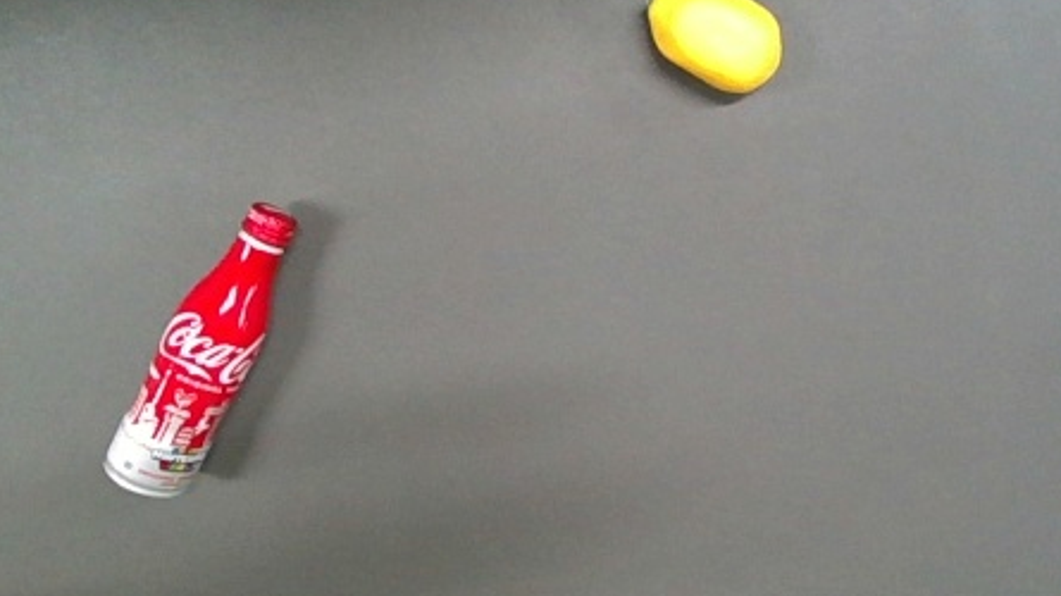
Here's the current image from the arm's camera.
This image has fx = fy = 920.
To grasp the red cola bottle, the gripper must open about five centimetres.
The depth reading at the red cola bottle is fifty-four centimetres.
